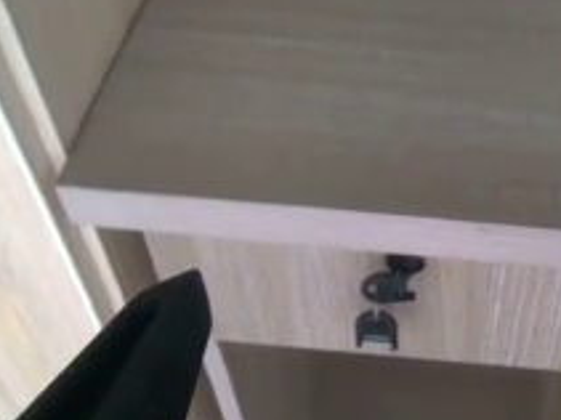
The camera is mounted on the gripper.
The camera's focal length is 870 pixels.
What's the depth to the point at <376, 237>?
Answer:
About 0.448 m.
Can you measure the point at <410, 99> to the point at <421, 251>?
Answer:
About 0.097 m.
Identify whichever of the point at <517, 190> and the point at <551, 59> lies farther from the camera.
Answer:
The point at <551, 59>.
